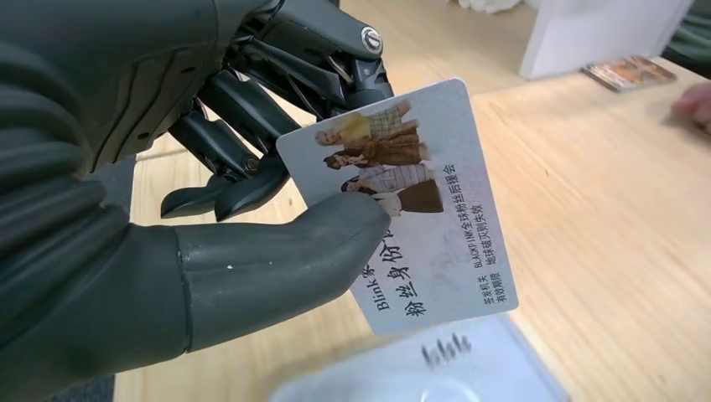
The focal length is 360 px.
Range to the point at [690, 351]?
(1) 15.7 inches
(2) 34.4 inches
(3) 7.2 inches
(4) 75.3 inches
(3)

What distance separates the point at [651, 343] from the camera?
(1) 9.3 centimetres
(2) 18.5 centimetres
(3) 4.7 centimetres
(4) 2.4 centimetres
(2)

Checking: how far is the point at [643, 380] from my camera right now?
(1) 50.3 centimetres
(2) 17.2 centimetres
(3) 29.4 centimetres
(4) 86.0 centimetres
(2)

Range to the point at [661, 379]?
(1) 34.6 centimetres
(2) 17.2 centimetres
(2)

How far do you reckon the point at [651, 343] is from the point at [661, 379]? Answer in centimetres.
1.8 centimetres.

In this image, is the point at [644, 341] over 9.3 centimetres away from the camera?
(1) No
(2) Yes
(2)

